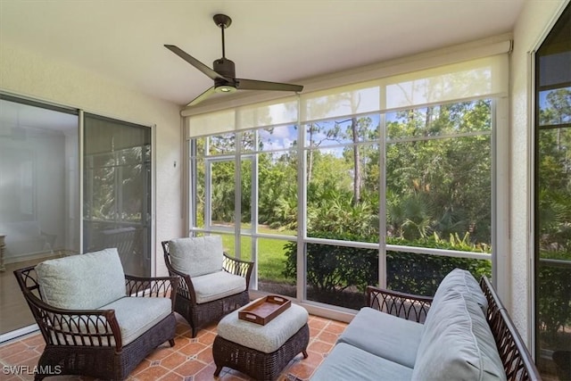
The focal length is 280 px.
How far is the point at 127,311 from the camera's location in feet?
7.23

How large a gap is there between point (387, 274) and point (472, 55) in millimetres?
2263

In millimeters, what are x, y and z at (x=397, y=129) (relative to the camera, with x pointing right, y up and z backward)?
(1192, 646, -2938)

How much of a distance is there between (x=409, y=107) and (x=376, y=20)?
0.92m

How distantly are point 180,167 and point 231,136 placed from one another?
42.0 inches

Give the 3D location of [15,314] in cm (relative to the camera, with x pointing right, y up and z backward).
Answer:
(-269, -124, -275)

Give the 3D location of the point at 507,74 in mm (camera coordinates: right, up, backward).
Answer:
(1930, 1009, -2402)

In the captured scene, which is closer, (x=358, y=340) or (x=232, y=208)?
(x=358, y=340)

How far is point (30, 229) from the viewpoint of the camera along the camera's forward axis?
2838mm

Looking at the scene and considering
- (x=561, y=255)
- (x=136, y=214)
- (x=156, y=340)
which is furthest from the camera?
(x=136, y=214)

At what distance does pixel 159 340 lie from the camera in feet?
7.73

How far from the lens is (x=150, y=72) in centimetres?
322

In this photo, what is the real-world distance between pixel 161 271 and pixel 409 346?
357cm

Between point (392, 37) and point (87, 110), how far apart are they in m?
3.43

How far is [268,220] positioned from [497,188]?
255 cm

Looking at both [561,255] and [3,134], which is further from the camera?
[3,134]

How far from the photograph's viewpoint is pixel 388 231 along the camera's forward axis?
9.78 feet

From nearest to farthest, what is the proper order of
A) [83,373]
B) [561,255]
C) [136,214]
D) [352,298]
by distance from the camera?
[561,255] → [83,373] → [352,298] → [136,214]

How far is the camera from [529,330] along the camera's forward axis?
1903 millimetres

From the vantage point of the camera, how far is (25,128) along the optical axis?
2.80 meters

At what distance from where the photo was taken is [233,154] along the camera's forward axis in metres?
4.05

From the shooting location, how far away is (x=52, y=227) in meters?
3.01

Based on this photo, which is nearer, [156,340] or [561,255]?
[561,255]
